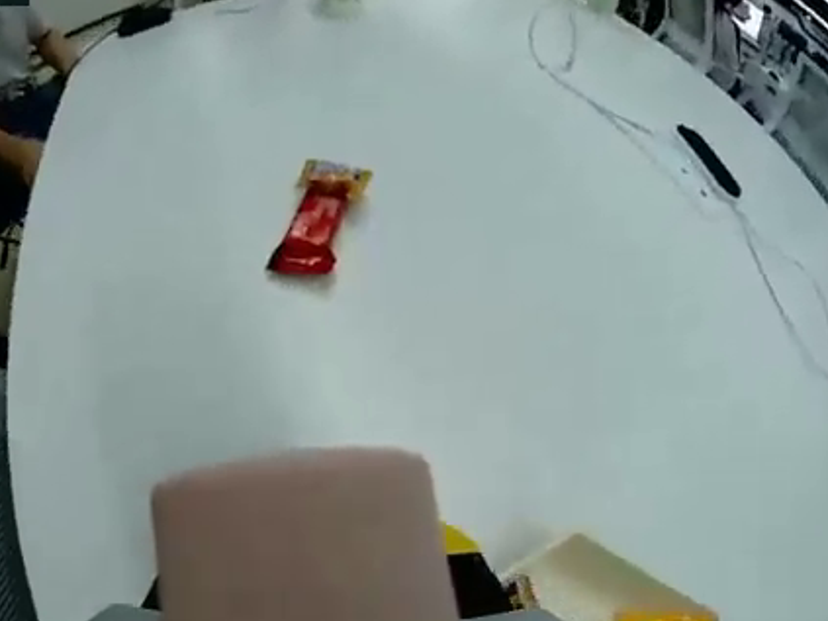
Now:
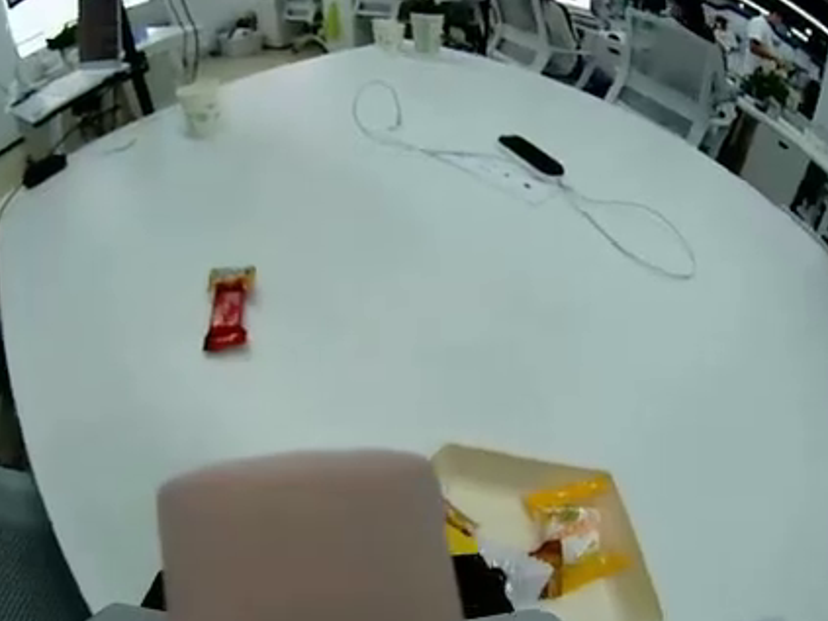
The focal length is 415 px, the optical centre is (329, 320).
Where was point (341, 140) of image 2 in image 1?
[502, 61]
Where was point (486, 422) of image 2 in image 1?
[613, 493]
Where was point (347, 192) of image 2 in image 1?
[504, 119]
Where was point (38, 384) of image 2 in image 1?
[47, 257]
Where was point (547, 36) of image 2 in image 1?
[712, 47]
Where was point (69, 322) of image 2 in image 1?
[109, 186]
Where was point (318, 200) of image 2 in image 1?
[466, 117]
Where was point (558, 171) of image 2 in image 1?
[735, 192]
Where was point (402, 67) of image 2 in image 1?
[572, 16]
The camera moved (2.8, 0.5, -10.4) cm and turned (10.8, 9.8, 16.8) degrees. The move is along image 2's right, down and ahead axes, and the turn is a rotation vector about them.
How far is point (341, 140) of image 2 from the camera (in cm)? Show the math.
Match in image 1: (502, 61)
Lens distortion: too large to triangulate
Depth ≈ 56.1 cm
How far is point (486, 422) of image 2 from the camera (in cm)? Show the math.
Match in image 1: (613, 493)
Lens distortion: too large to triangulate
Depth ≈ 27.1 cm
